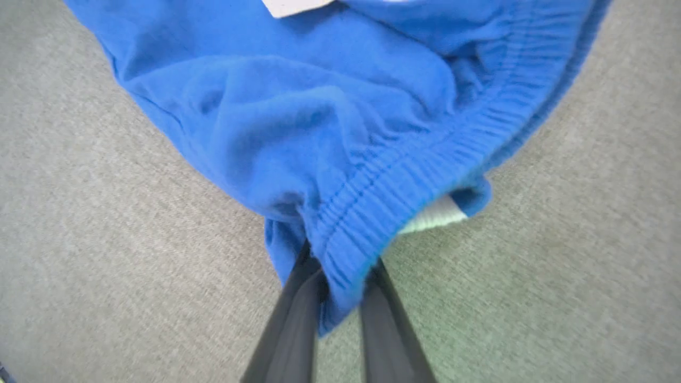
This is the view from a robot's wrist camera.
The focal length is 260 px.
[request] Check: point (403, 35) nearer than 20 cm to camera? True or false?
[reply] true
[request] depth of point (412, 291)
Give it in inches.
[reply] 4.3 in
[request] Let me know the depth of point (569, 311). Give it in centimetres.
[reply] 10.2 cm
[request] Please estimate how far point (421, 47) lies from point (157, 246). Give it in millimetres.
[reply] 148 mm
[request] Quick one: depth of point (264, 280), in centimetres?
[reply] 11.7 cm
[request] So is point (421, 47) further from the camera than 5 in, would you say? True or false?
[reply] false
